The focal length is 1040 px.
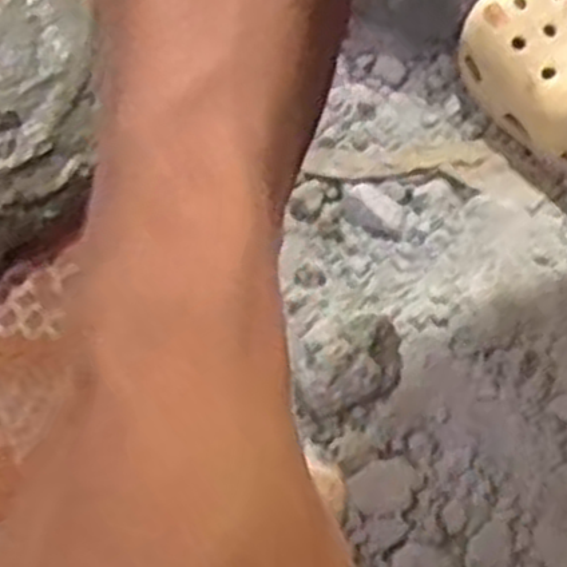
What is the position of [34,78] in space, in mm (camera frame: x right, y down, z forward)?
(-103, -85, 444)

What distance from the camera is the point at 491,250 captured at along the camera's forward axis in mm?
537

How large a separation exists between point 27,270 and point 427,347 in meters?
0.189

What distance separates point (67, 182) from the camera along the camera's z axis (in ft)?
1.456

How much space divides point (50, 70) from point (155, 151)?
0.268m

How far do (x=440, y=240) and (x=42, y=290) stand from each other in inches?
8.36

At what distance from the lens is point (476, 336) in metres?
0.507

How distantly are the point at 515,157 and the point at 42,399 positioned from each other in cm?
29.3

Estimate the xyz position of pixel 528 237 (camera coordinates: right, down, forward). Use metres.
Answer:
(0.128, -0.024, 0.540)

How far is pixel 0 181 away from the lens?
43.1 cm

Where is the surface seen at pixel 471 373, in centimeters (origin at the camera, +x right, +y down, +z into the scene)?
(9.1, 4.4, 49.8)

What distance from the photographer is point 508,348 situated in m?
0.505

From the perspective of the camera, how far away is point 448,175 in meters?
0.568

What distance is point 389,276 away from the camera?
21.02 inches

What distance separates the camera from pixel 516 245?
0.538 meters

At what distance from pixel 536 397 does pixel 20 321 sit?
24.1 cm

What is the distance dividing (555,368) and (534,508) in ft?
0.236

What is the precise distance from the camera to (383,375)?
49.0cm
